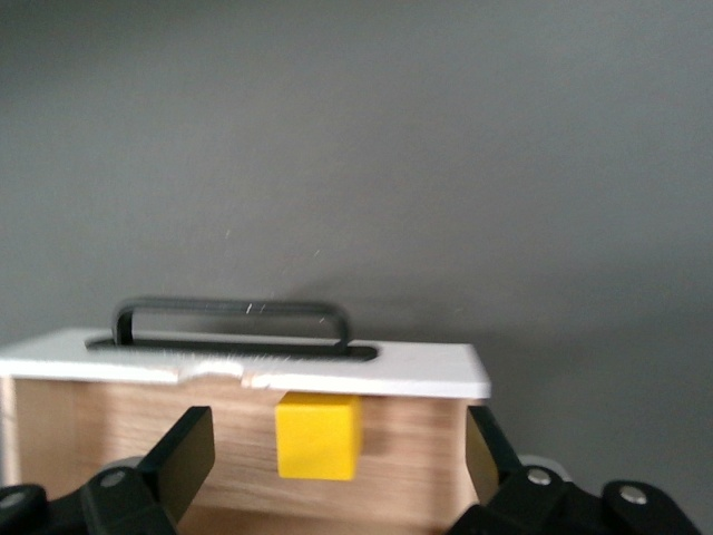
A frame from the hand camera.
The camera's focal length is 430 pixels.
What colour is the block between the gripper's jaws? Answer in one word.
Yellow

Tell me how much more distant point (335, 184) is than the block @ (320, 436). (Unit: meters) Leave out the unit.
0.144

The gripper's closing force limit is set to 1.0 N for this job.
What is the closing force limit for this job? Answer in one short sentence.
The closing force limit is 1.0 N.

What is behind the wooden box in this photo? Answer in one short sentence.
A plain grey wall is behind the box.

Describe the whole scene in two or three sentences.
A wooden box with a white top and a black handle stands in front of a grey wall. A yellow block can be seen at the front of the box, just below the edge of the top. Two black gripper jaws reach in from the bottom corners of the photo.

